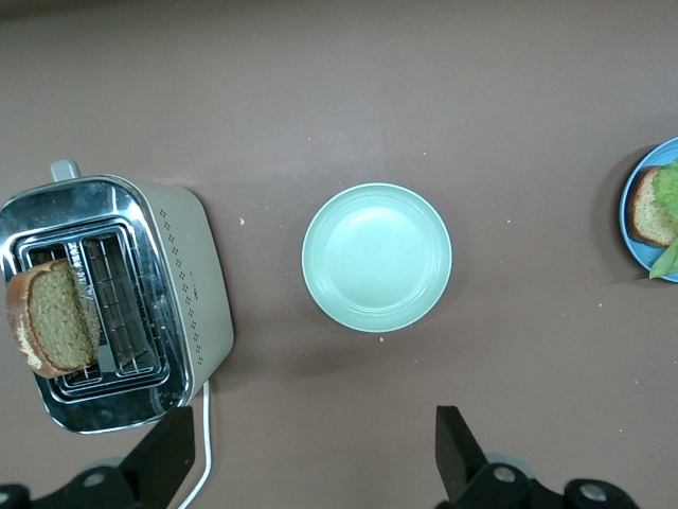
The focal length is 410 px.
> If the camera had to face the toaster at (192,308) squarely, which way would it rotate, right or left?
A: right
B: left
B
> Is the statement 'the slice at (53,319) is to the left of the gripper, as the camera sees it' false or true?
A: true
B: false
A
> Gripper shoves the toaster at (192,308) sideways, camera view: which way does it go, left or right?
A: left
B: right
A
